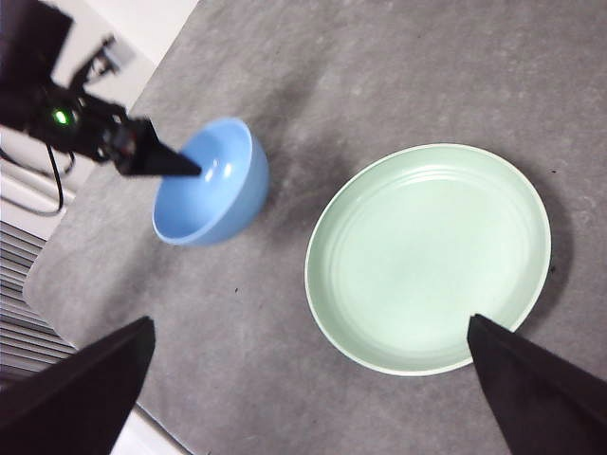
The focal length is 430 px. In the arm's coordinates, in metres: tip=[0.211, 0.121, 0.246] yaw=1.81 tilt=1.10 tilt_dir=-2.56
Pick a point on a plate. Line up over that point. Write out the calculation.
Plate: at (432, 239)
Going straight down, the gripper lands at: (504, 444)
Gap right in the image ≈ -0.014 m
Gap up in the image ≈ 0.156 m
Image right, in the arm's axes = (cos(yaw), sin(yaw)) = (cos(1.81), sin(1.81)) = (-0.237, 0.972)
Image up, in the arm's axes = (-sin(yaw), cos(yaw)) = (-0.972, -0.237)
Move = gap right * image right + gap up * image up = -0.014 * (-0.237, 0.972) + 0.156 * (-0.972, -0.237) = (-0.148, -0.051) m
Goal = tip + move = (0.211, 0.121) + (-0.148, -0.051) = (0.063, 0.070) m
Distance to move = sqrt((-0.148)^2 + (-0.051)^2) = 0.157 m
Lined up to begin with (within 0.02 m)? 0.157 >= 0.02, so no
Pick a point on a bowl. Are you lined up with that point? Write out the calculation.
Bowl: at (203, 209)
Going straight down, the gripper lands at: (504, 444)
Gap right in the image ≈ -0.241 m
Gap up in the image ≈ 0.245 m
Image right, in the arm's axes = (cos(yaw), sin(yaw)) = (cos(1.81), sin(1.81)) = (-0.237, 0.972)
Image up, in the arm's axes = (-sin(yaw), cos(yaw)) = (-0.972, -0.237)
Move = gap right * image right + gap up * image up = -0.241 * (-0.237, 0.972) + 0.245 * (-0.972, -0.237) = (-0.181, -0.292) m
Goal = tip + move = (0.211, 0.121) + (-0.181, -0.292) = (0.030, -0.171) m
Distance to move = sqrt((-0.181)^2 + (-0.292)^2) = 0.344 m
Lined up (within 0.02 m)? 0.344 >= 0.02, so no
